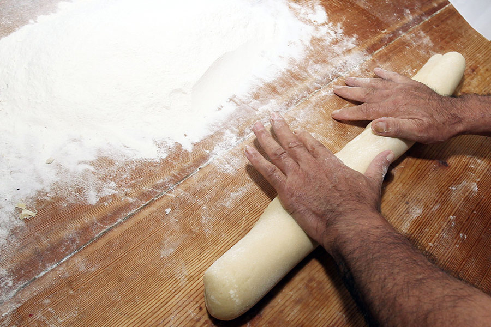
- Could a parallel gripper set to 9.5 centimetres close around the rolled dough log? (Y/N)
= Y
